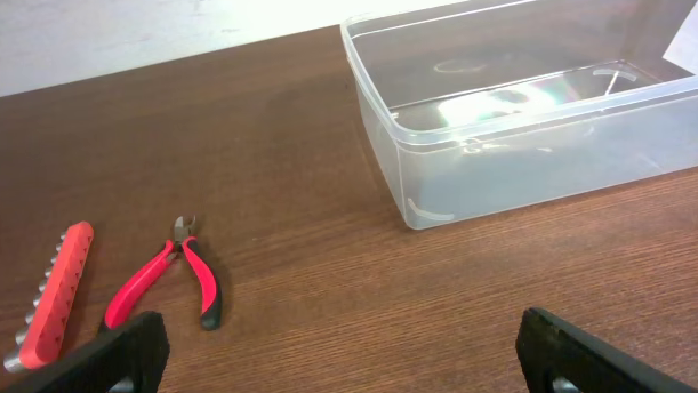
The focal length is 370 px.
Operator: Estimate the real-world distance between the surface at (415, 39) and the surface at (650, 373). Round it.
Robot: roughly 33 cm
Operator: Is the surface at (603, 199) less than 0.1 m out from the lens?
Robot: no
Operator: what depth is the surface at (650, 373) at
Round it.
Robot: roughly 6 cm
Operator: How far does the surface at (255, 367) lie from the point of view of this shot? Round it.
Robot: roughly 23 cm
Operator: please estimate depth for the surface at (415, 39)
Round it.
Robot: roughly 34 cm
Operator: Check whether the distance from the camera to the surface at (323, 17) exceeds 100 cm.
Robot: no
